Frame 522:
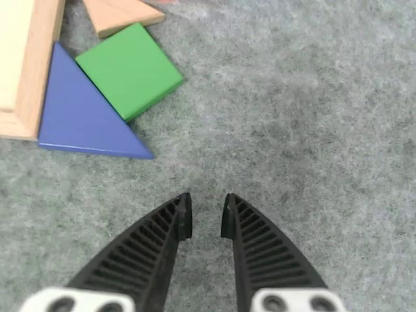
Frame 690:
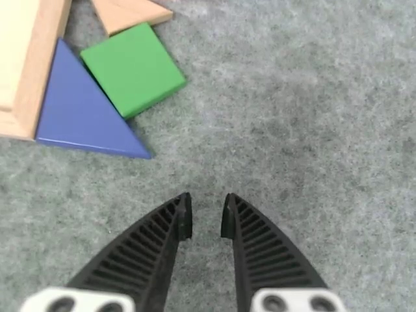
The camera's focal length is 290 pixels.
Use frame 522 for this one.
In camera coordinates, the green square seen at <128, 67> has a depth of 13.7cm.
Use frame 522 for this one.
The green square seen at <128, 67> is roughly 3.5cm across.
